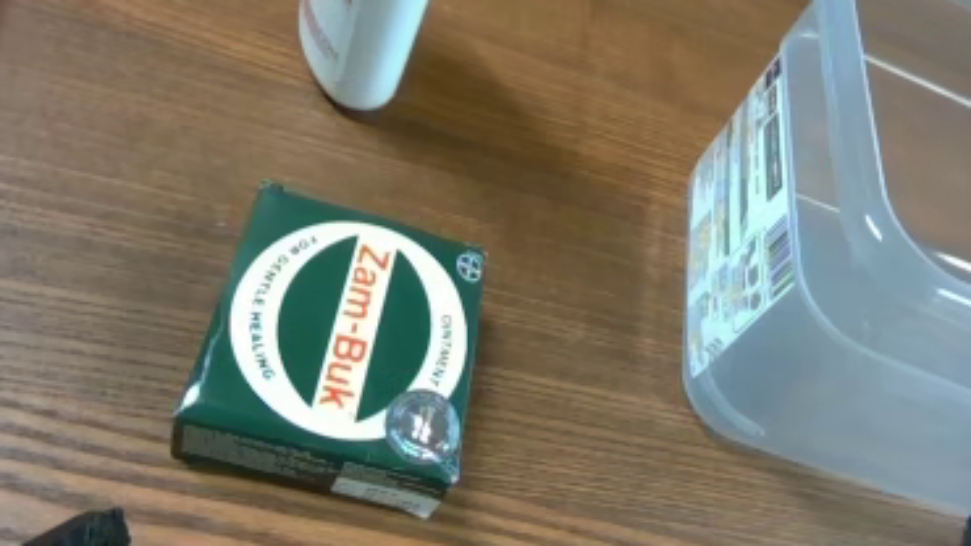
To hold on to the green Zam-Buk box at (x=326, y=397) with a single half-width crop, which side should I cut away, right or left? right
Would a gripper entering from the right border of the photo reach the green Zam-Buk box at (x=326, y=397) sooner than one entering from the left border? no
